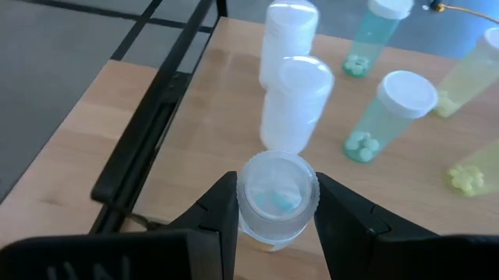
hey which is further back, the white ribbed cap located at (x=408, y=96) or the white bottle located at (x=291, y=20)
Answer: white bottle
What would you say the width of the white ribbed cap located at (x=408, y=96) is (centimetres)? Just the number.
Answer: 2.7
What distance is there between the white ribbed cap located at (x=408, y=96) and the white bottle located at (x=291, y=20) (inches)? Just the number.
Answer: 3.0
